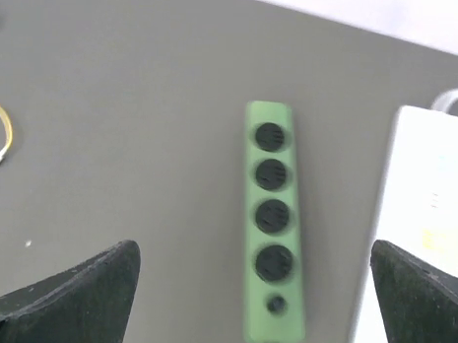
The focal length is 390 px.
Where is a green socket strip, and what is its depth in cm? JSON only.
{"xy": [275, 303], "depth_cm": 32.3}
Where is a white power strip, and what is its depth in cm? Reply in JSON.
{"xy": [425, 204], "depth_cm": 38.1}
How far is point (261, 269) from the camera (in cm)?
33.4
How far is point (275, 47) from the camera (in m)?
0.49
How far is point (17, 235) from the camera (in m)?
0.40
